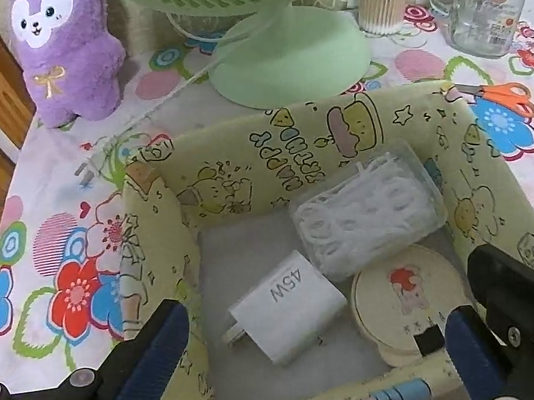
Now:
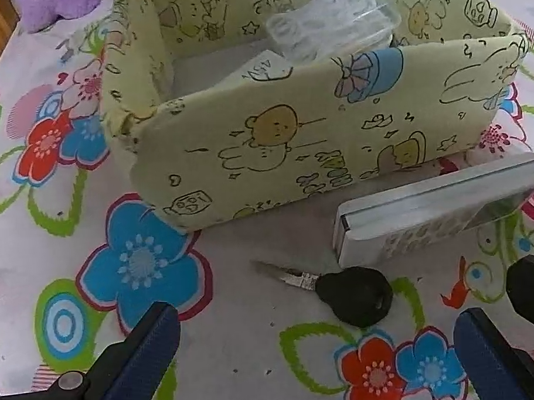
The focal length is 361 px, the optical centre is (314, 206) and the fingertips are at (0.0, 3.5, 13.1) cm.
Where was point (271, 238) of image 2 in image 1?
out of view
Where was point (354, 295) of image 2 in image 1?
out of view
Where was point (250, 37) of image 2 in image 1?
[281, 209]
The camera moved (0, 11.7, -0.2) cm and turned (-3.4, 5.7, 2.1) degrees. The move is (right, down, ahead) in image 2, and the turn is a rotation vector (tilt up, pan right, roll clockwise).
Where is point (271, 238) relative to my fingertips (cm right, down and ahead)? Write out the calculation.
Same point in image 1: out of view, so can't triangulate
Estimated depth ≈ 19.6 cm
Right of the camera = (x − centre x) × depth / focal length = (271 − 314) × 19.6 / 361 = -2.3 cm
Down from the camera = (y − centre y) × depth / focal length = (238 − 206) × 19.6 / 361 = 1.7 cm
From the fingertips = (right, down, depth) − fingertips = (-2.3, 1.7, 19.6) − (0.0, 3.5, 13.1) = (-2.3, -1.8, 6.5) cm
Between the fingers? no
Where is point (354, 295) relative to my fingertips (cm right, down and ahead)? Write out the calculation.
Same point in image 1: out of view, so can't triangulate
Estimated depth ≈ 17.9 cm
Right of the camera = (x − centre x) × depth / focal length = (354 − 314) × 17.9 / 361 = 2.0 cm
Down from the camera = (y − centre y) × depth / focal length = (295 − 206) × 17.9 / 361 = 4.4 cm
From the fingertips = (right, down, depth) − fingertips = (2.0, 4.4, 17.9) − (0.0, 3.5, 13.1) = (2.0, 0.9, 4.8) cm
Between the fingers? no
